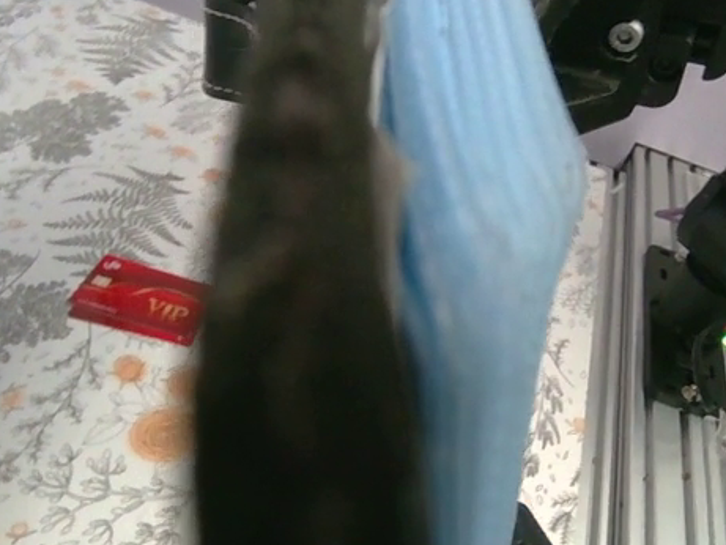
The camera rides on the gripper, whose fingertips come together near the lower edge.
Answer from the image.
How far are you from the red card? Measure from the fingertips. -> 43.9 cm.
